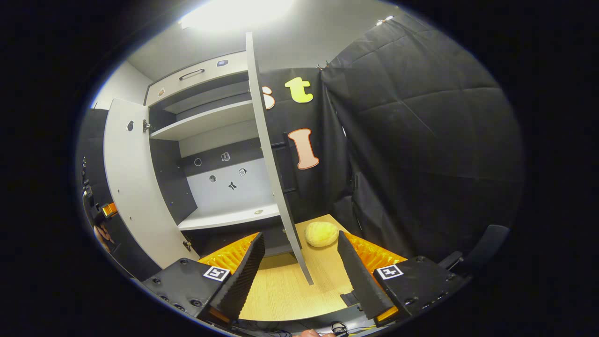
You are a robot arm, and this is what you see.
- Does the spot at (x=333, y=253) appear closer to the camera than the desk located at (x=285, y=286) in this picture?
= nope
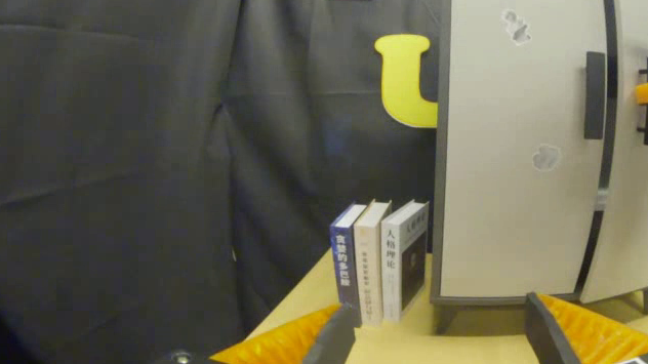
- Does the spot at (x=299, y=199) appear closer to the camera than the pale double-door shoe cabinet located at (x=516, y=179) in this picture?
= nope
